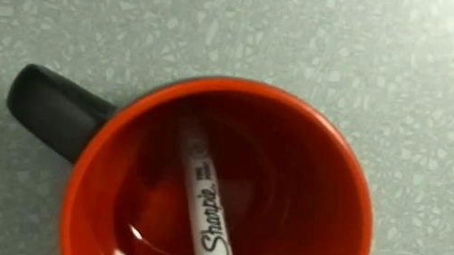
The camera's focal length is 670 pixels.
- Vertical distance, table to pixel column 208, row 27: 0.0 cm.
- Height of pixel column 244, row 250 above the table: 1.6 cm.
